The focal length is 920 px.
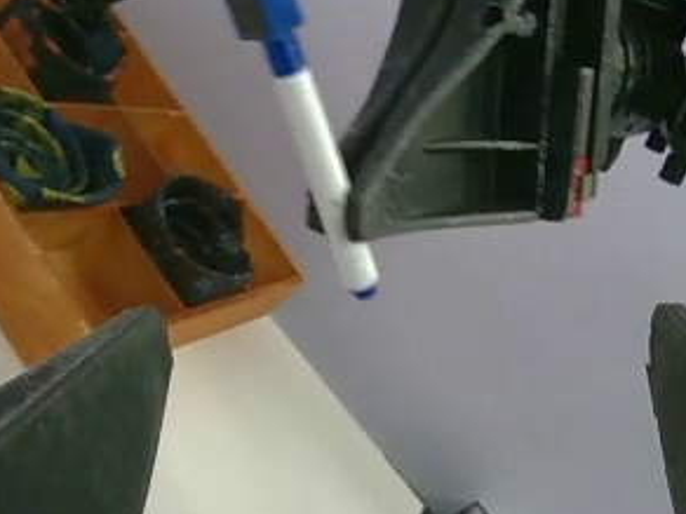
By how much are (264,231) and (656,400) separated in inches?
24.10

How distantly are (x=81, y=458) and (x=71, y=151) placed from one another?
1.646 feet

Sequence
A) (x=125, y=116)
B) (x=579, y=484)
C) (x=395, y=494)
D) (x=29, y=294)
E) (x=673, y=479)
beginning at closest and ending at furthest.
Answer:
1. (x=673, y=479)
2. (x=29, y=294)
3. (x=125, y=116)
4. (x=395, y=494)
5. (x=579, y=484)

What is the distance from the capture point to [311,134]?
23.2cm

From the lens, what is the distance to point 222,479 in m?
0.59

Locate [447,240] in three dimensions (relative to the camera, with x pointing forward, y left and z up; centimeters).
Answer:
(77.3, -8.9, 1.4)

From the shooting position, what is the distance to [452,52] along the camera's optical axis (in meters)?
0.27

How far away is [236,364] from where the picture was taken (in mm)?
683

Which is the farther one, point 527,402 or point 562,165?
point 527,402

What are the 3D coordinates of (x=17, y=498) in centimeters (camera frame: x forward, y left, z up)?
(9.6, 3.2, -2.4)

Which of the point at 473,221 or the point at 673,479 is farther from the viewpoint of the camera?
the point at 473,221

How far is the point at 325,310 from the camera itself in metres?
0.82

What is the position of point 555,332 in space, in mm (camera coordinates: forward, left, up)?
(764, -179, -63)

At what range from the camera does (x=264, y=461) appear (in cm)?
63.6

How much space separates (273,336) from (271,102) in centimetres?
20.3

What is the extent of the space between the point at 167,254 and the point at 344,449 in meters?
0.23

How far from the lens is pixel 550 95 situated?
284 mm

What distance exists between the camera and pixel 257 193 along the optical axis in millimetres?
815

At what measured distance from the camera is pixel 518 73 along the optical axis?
28.4cm

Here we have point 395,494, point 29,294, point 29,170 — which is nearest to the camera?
point 29,294

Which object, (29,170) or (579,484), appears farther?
(579,484)

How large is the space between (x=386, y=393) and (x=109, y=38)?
37.8 centimetres

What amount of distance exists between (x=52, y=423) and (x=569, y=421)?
0.72 meters
